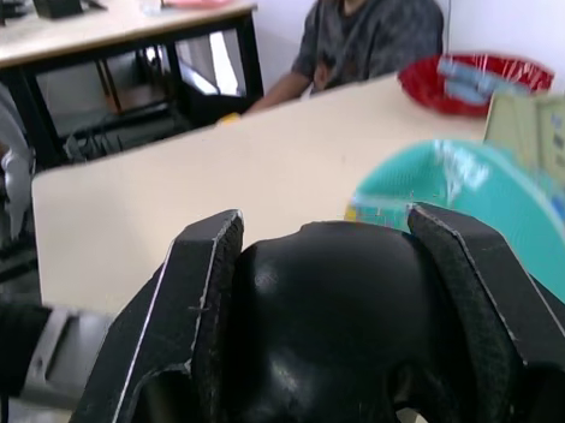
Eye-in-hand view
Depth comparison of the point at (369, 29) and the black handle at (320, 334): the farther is the point at (369, 29).
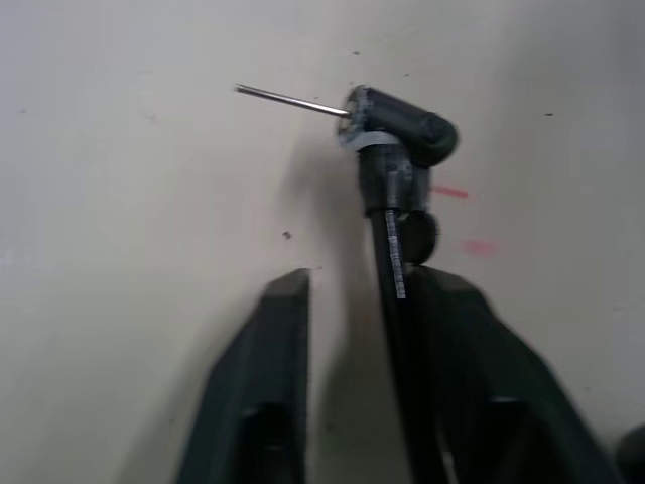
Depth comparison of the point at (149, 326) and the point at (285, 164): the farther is the point at (285, 164).
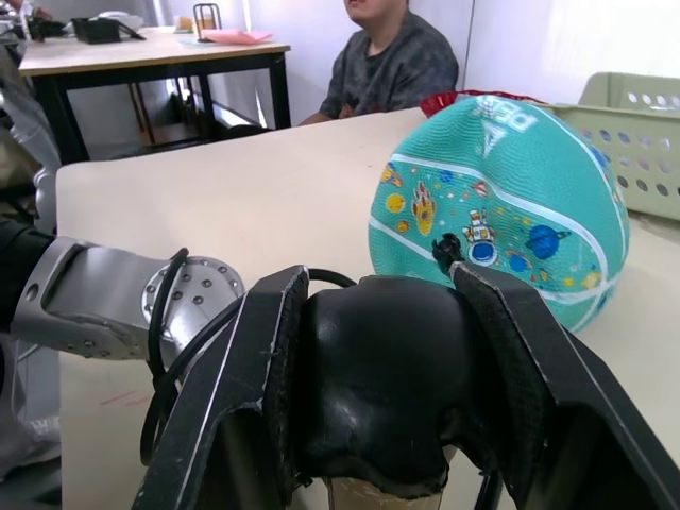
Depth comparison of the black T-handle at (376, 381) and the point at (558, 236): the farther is the point at (558, 236).
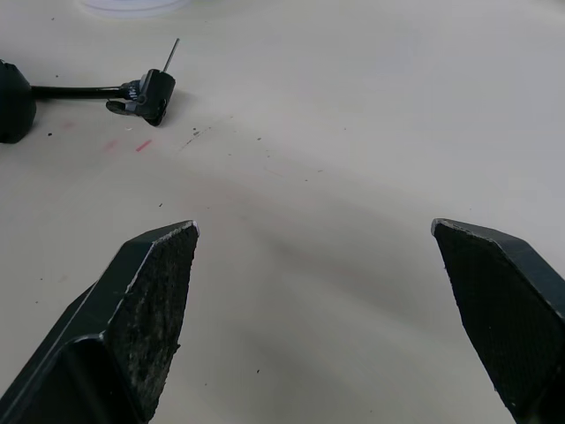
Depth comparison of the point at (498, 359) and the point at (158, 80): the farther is the point at (158, 80).
